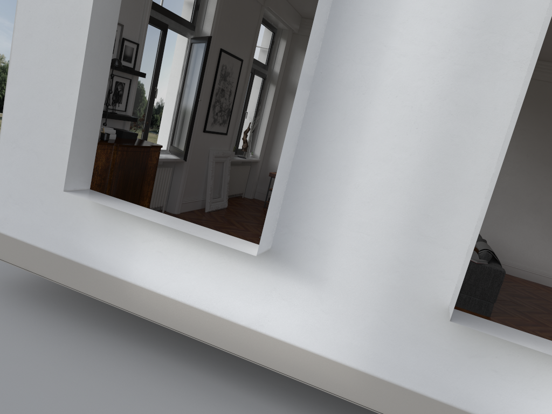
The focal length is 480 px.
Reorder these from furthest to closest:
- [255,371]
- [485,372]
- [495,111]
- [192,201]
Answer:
[192,201], [255,371], [485,372], [495,111]

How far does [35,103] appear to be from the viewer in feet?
13.2

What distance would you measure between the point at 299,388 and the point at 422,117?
8.26 feet

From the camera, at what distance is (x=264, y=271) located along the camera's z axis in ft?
11.6

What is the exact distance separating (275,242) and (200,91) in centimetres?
383

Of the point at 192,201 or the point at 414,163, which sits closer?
the point at 414,163

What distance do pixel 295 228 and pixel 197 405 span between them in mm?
1530

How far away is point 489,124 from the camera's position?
2950mm

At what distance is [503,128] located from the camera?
9.61ft

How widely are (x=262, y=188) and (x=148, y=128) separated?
440 cm

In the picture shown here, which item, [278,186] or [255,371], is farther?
[255,371]

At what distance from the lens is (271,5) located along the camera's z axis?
27.5ft

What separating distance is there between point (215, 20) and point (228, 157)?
2495 mm

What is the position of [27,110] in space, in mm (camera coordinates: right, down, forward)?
(-2110, -911, 4063)

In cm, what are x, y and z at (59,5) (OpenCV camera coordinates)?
(-175, -171, 385)

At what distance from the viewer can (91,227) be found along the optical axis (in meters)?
3.99

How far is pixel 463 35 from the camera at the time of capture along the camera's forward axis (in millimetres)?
2940

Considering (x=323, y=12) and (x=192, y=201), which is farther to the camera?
(x=192, y=201)

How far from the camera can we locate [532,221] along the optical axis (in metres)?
9.13

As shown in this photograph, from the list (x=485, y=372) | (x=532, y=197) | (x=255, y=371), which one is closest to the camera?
(x=485, y=372)

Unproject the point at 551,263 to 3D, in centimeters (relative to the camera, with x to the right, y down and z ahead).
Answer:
(524, 87, 911)

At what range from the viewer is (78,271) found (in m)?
4.08

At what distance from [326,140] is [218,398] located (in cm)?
215
